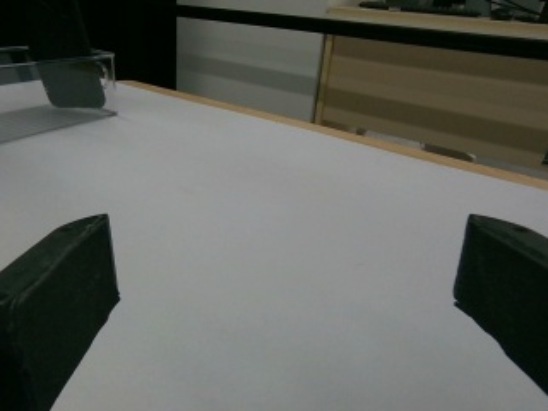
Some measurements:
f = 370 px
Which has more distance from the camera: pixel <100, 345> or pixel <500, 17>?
Pixel <500, 17>.
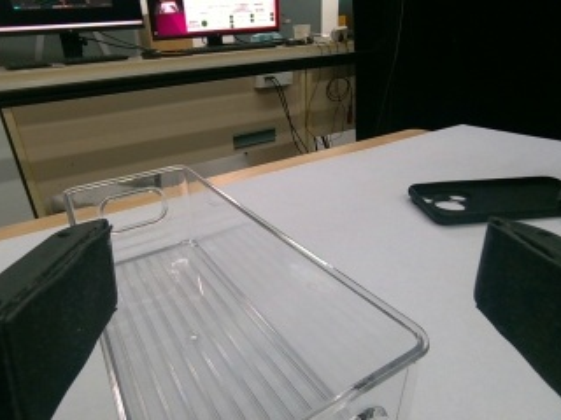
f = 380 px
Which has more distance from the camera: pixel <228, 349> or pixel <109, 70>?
Pixel <109, 70>.
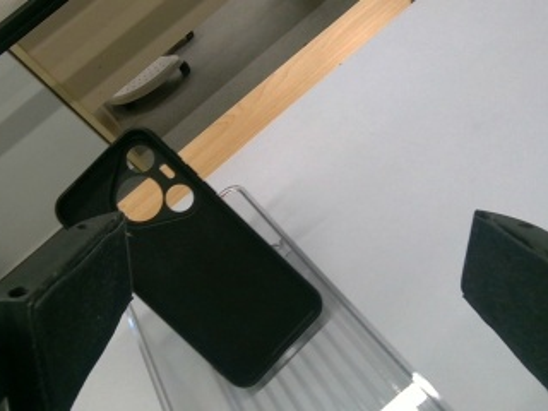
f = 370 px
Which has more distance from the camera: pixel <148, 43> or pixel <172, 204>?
Pixel <148, 43>.
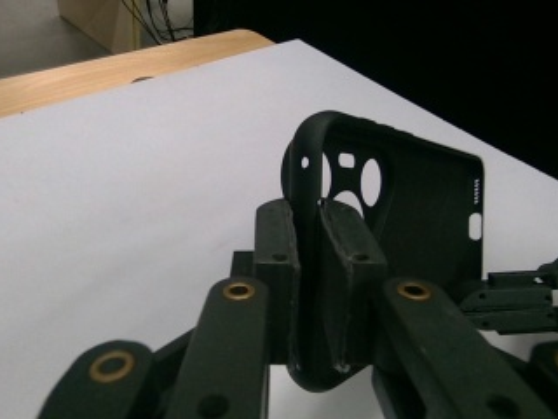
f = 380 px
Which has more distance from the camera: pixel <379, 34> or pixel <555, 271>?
Pixel <379, 34>.
